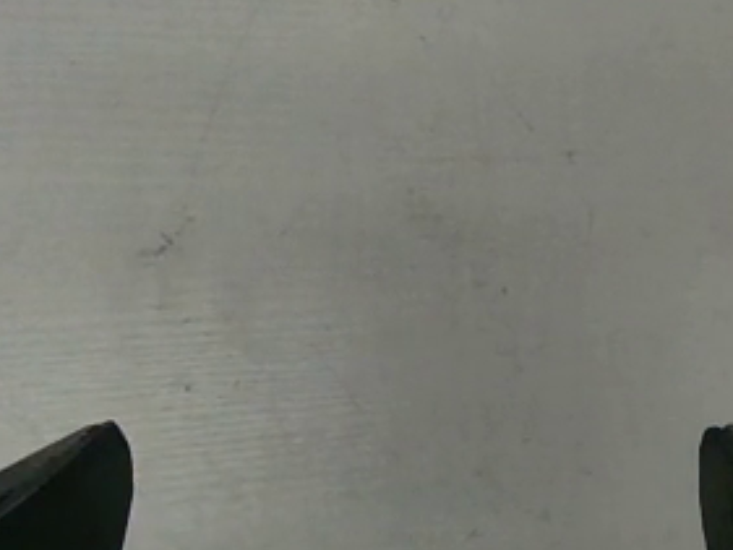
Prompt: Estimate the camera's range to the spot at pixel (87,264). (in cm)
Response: Around 32.3 centimetres

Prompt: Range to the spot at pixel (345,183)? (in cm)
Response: Around 34.0 centimetres

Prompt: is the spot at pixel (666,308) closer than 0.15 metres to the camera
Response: No

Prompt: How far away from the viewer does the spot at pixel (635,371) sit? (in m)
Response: Around 0.336 metres

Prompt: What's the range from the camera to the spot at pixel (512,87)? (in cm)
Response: Around 35.5 centimetres

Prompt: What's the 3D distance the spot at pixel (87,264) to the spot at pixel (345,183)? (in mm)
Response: Around 85 millimetres

